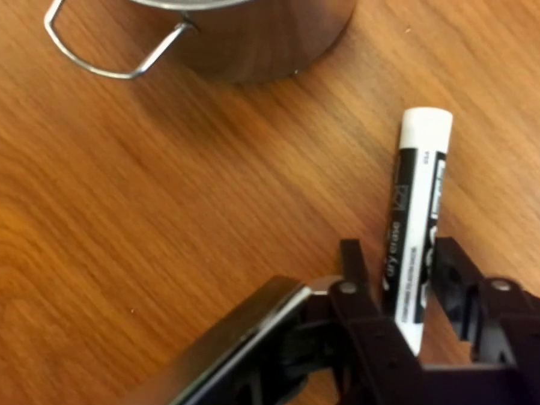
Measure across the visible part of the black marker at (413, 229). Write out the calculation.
Physical span ≈ 1.8 cm
Edge pixels: (389, 226), (436, 233)
Apparent span = sqrt((436 - 389)^2 + (233 - 226)^2) = 48 px
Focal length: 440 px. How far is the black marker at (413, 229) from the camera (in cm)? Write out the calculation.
Depth = focal length * physical span / apparent span = 440 * 1.8 / 48 = 16.5 cm
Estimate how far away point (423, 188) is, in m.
0.168
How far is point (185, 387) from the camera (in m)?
0.087
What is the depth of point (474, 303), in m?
0.133
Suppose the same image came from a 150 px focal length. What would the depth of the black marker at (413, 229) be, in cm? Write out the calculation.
Depth = focal length * physical span / apparent span = 150 * 1.8 / 48 = 5.6 cm
